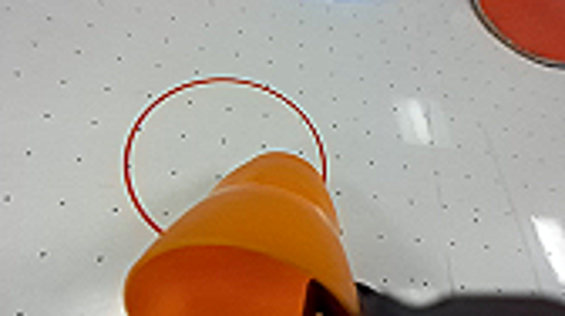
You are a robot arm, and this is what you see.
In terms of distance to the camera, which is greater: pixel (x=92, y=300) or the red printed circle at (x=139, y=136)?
red printed circle at (x=139, y=136)
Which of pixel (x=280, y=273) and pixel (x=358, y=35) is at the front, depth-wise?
pixel (x=280, y=273)
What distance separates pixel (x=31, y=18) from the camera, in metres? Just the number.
0.207
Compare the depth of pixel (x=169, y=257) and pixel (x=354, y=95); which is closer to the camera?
pixel (x=169, y=257)
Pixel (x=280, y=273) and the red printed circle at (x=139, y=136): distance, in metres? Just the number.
0.117
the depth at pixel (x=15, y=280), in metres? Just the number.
0.141
